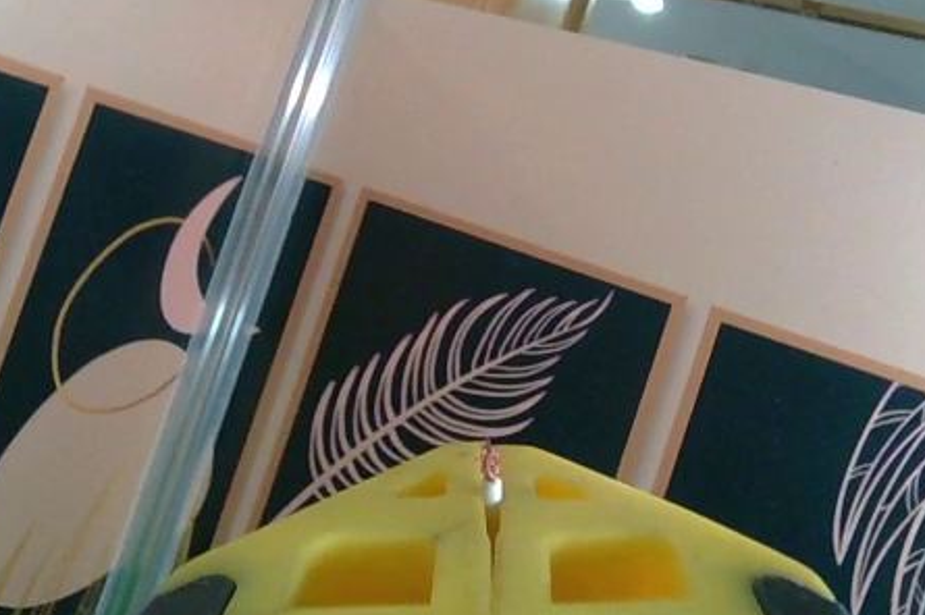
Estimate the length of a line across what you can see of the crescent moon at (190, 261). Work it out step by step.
Actual span ≈ 13.5 cm
Endpoints: (172, 326), (211, 192)
Span in the image = √((211 − 172)² + (326 − 192)²) = 140 px
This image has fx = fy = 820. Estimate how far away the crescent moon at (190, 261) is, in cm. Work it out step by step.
Depth = focal length × actual span ÷ span in the image = 820 × 13.5 ÷ 140 = 79.1 cm
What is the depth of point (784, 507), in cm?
64.7
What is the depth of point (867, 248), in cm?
64.9
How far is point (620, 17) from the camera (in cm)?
363.1
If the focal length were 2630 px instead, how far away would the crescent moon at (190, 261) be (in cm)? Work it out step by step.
Depth = focal length × actual span ÷ span in the image = 2630 × 13.5 ÷ 140 = 253.6 cm
